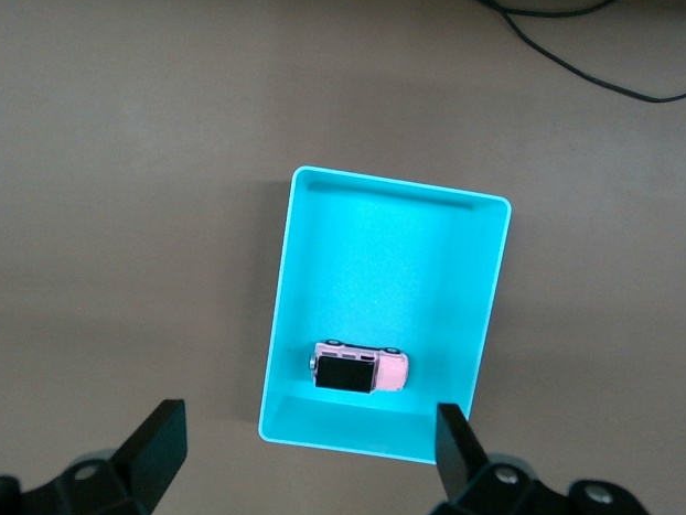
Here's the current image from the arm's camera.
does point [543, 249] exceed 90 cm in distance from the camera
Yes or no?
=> No
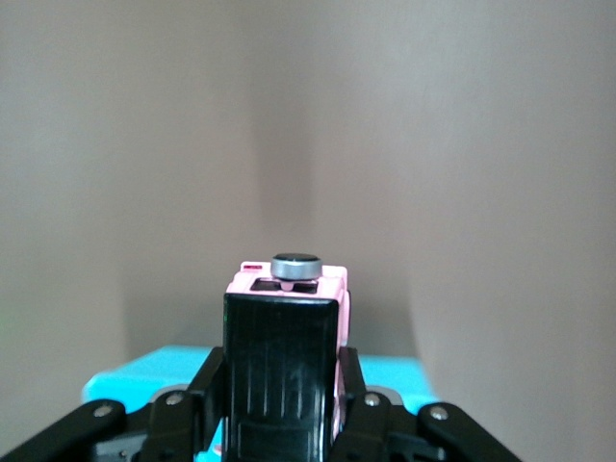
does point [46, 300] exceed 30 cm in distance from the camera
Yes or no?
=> Yes
